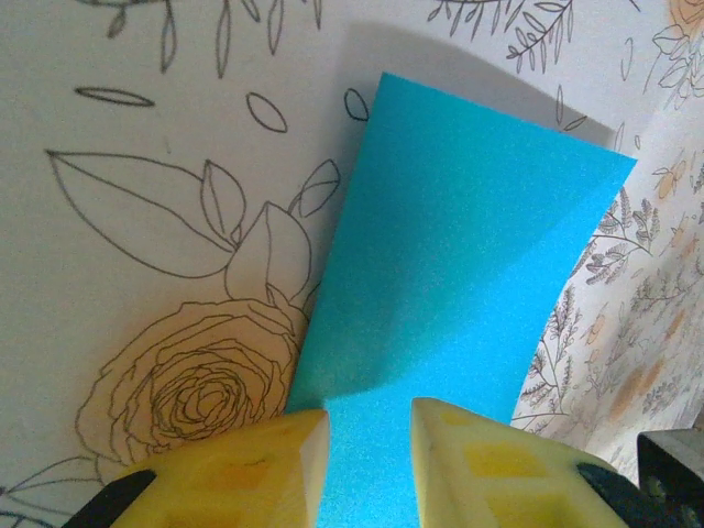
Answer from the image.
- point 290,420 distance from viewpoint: 81 millimeters
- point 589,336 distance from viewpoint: 175 millimeters
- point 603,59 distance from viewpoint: 107 millimeters
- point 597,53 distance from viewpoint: 104 millimeters
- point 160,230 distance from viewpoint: 57 millimeters
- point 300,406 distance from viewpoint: 86 millimeters
